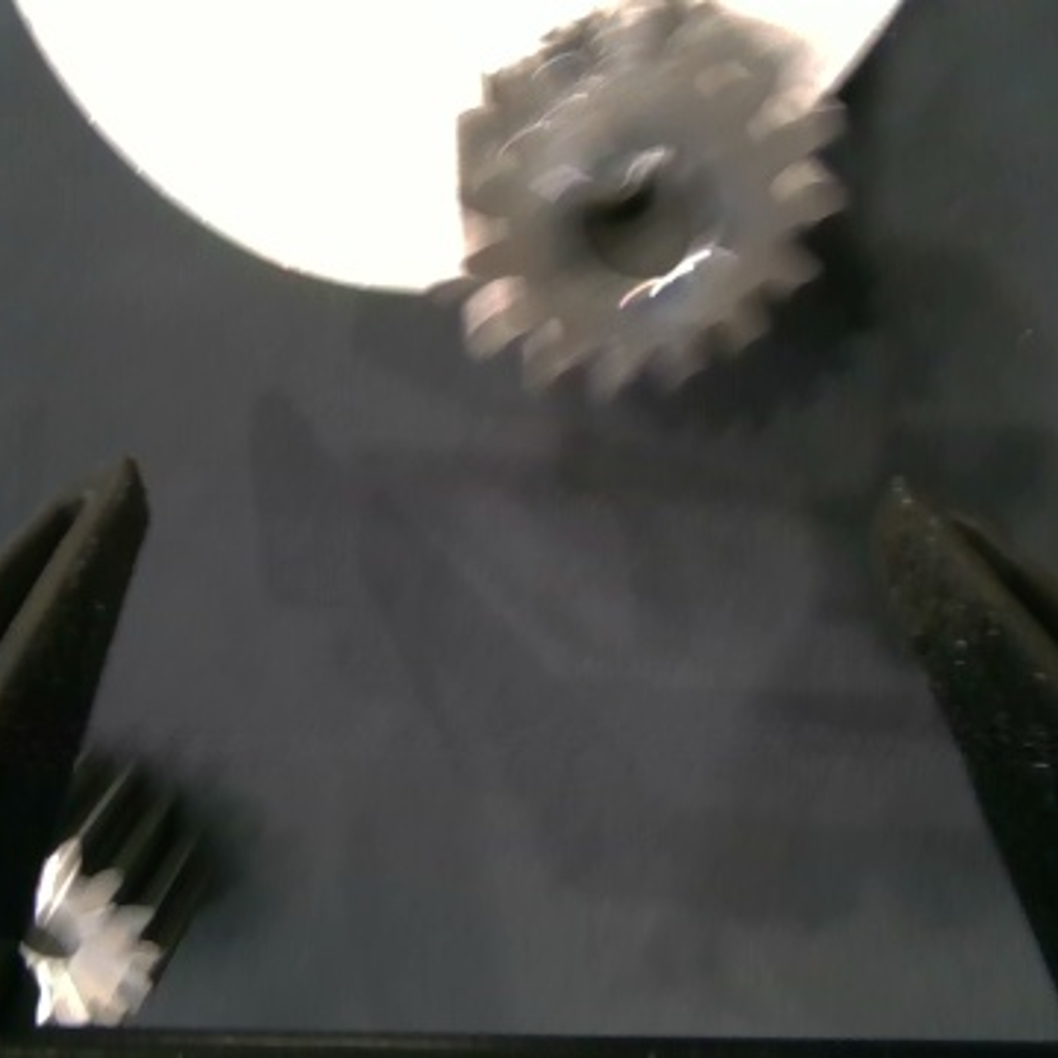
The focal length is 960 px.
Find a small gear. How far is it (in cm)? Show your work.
Position in the image: (645, 180)
Opposite edges: (461, 202), (840, 189)
Size in the image = √((840 - 461)² + (202 - 189)²) = 379 px
Physical size ≈ 4.2 cm
Distance from the camera = focal length · physical size / size in the image = 960 · 4.2 / 379 = 10.6 cm
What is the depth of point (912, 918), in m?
0.20
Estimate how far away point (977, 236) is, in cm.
14.7
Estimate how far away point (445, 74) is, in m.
0.14
